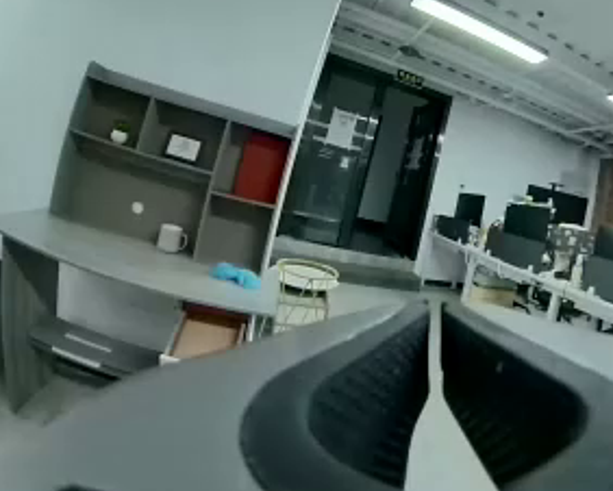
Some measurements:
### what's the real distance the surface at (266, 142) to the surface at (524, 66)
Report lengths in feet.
10.0 feet.

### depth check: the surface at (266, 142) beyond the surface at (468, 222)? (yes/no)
No.

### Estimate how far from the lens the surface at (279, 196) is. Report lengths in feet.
4.4 feet.

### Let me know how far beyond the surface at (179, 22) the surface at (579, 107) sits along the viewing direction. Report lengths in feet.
4.9 feet.

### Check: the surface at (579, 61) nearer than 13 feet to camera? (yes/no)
Yes.

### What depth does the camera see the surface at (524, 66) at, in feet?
8.4 feet.

